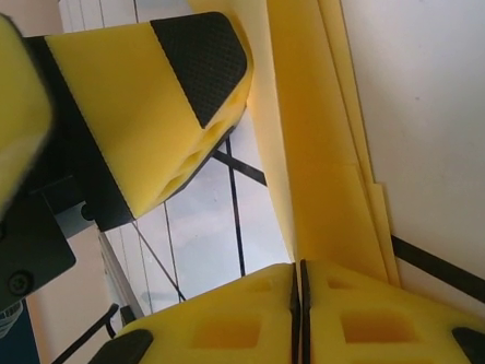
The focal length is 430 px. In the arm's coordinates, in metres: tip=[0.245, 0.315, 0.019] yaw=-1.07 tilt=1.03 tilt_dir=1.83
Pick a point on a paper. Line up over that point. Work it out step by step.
Paper: pixel (315, 131)
Spot straight below the gripper: (339, 269)
Offset right in the image ≈ -0.002 m
Offset up in the image ≈ 0.033 m
Image right, in the arm's axes = (cos(yaw), sin(yaw)) = (cos(-1.07), sin(-1.07)) = (0.480, -0.877)
Image up, in the arm's axes = (-sin(yaw), cos(yaw)) = (0.877, 0.480)
Move = offset right × image right + offset up × image up = -0.002 × (0.480, -0.877) + 0.033 × (0.877, 0.480) = (0.028, 0.018) m
New position = tip + move = (0.245, 0.315) + (0.028, 0.018) = (0.273, 0.333) m
Length of the move = √(0.028² + 0.018²) = 0.033 m
Lined up to begin with (within 0.02 m)? 0.033 ≥ 0.02, so no
